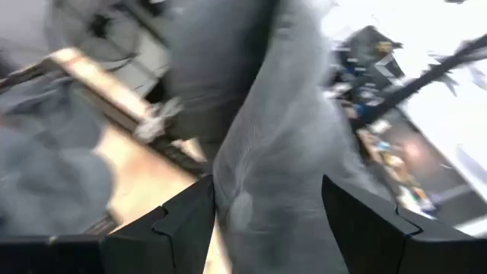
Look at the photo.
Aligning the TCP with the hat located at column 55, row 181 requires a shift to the left.
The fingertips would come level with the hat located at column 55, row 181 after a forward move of 18.1 cm.
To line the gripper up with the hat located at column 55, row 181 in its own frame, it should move 25.7 cm to the left and 10.4 cm down.
